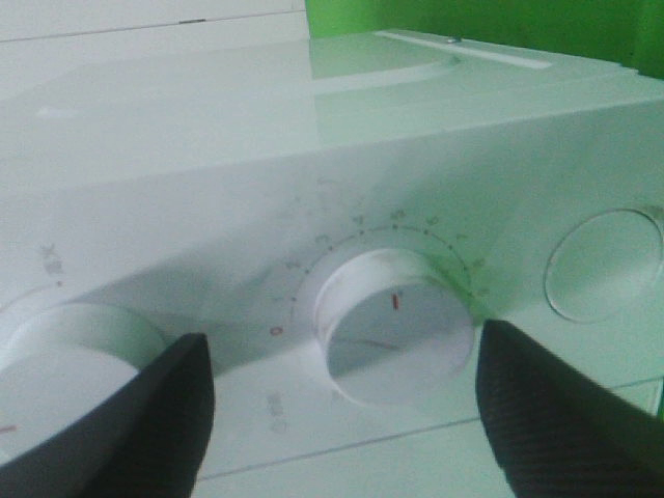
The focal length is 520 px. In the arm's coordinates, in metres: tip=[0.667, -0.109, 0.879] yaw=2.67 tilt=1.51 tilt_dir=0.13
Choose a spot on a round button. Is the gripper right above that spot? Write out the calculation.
Round button: pixel (604, 265)
Where the gripper would land: (337, 364)
Offset right in the image ≈ -0.023 m, after correcting for the viewing angle (in raw pixels, the point is right of the landing spot)
Offset up in the image ≈ -0.002 m
Image right, in the arm's axes = (cos(yaw), sin(yaw)) = (cos(2.67), sin(2.67)) = (-0.891, 0.454)
Image up, in the arm's axes = (-sin(yaw), cos(yaw)) = (-0.454, -0.891)
Move = offset right × image right + offset up × image up = -0.023 × (-0.891, 0.454) + (-0.002) × (-0.454, -0.891) = (0.021, -0.009) m
Goal = tip + move = (0.667, -0.109) + (0.021, -0.009) = (0.688, -0.118) m
Length of the move = √(0.021² + (-0.009)²) = 0.023 m
Lined up (within 0.02 m)? 0.023 ≥ 0.02, so no
